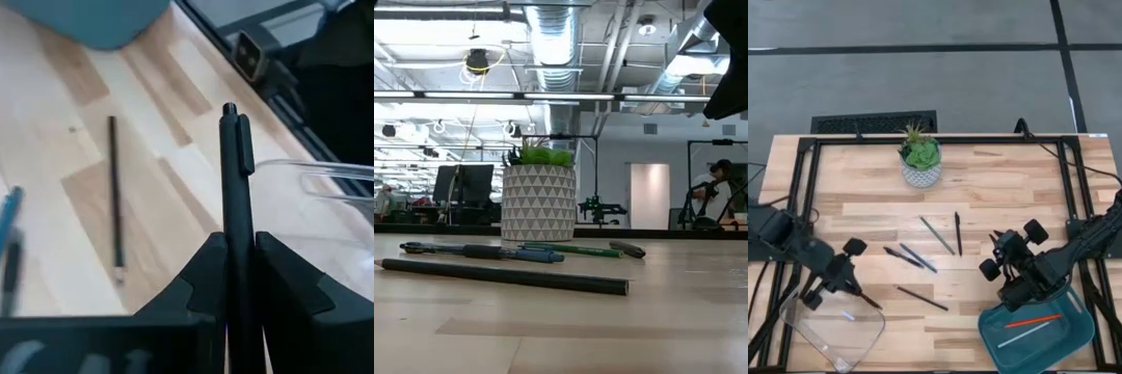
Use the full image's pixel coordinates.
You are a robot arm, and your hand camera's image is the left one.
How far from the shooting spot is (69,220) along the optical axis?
31.2 cm

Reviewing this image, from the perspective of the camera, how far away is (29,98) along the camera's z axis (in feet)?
1.229

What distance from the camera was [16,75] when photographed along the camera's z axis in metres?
0.388

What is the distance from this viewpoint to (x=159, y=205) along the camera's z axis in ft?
1.055

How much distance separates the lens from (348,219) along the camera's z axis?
32.0 cm

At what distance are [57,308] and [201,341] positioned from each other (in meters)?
0.266

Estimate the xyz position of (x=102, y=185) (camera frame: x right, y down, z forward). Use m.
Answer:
(-0.081, -0.001, 0.329)

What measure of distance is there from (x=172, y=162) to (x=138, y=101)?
8.7 cm

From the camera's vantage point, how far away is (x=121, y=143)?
1.156ft

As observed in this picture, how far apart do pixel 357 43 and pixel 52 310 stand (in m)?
0.720

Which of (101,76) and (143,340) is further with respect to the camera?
(101,76)

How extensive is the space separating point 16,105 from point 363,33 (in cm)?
66.1

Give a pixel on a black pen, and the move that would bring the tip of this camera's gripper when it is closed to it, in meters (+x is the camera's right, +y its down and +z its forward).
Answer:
(235, 178), offset (0.000, -0.023, 0.009)

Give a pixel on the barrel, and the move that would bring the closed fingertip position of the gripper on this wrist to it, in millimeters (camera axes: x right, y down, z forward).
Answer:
[238, 244], offset (-1, -2, -7)

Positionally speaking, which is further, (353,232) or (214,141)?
(214,141)

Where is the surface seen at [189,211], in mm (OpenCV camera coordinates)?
(3, 23, 320)

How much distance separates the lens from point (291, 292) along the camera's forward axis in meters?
0.068

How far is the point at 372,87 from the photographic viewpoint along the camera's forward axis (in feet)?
2.073

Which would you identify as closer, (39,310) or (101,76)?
(39,310)
